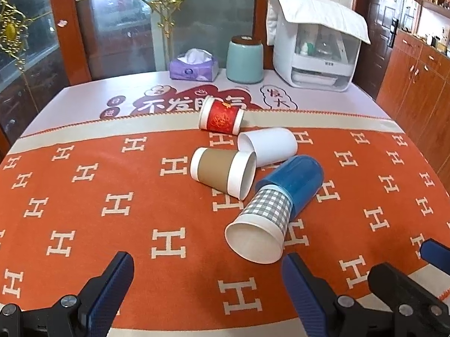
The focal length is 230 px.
To grasp the red cup seen at (220, 116), the gripper must open about 8 cm.
Of the blue cup seen at (293, 182) and the checked paper cup seen at (262, 222), the camera is farther from the blue cup.
In camera coordinates, the white appliance seen at (317, 54) has a depth of 54 cm.
The z-distance from the camera to the orange table cloth seen at (64, 217) is 33 cm.
Of the teal canister seen at (245, 59) and the white cup seen at (269, 145), the one in front from the camera's view is the white cup.
